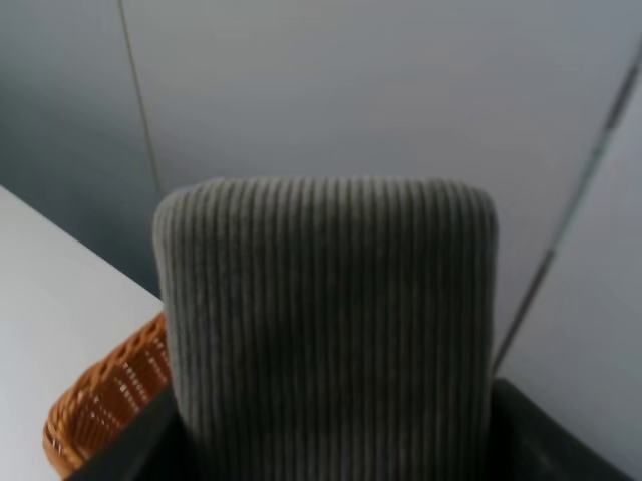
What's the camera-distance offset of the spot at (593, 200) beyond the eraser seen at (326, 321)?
My estimate is 306mm.
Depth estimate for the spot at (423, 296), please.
Approximately 82mm.
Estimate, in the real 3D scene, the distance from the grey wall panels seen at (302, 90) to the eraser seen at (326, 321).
The distance is about 448mm.
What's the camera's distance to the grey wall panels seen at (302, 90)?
508mm from the camera.
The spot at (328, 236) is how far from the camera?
The camera is 81mm from the spot at (328, 236).
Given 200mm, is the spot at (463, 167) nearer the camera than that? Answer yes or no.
No.
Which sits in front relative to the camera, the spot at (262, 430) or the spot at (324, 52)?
The spot at (262, 430) is closest.
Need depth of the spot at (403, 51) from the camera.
I'd say 422mm.
